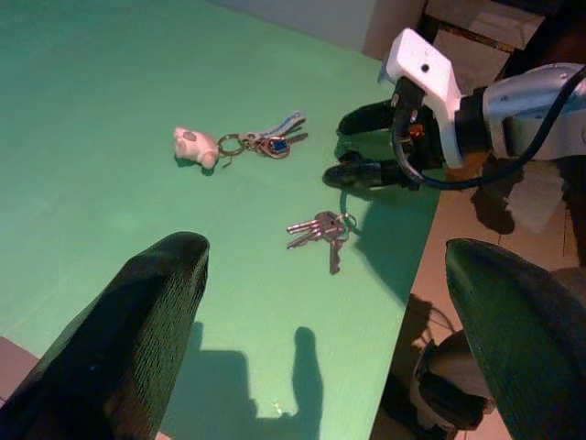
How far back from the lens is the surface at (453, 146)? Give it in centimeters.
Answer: about 27.6 cm
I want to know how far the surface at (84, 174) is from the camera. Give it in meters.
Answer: about 0.317 m
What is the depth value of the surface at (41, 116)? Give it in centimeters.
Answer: about 35.1 cm
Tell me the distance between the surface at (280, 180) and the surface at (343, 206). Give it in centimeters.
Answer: about 6.3 cm
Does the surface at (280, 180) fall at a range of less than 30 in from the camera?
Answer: yes
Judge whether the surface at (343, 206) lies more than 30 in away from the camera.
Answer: no
